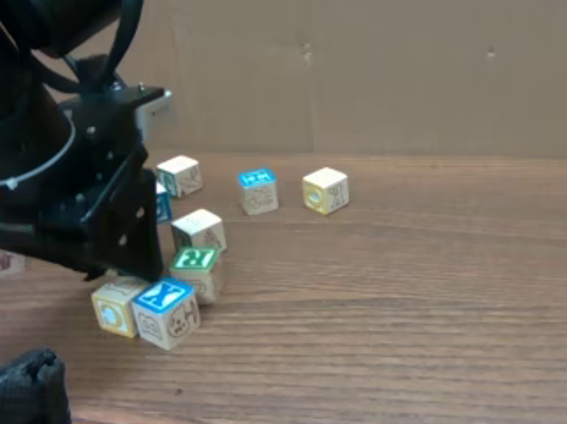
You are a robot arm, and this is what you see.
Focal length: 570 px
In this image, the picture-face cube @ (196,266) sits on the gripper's left.
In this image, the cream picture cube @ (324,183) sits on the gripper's left.
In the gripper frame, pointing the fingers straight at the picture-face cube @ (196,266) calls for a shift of 12.1 centimetres left and 15.6 centimetres down.
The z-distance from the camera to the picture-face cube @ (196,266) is 40.3 centimetres.
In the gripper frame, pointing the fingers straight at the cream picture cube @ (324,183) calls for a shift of 3.8 centimetres left and 15.1 centimetres down.
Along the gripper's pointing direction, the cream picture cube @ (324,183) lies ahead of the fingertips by 39.2 centimetres.
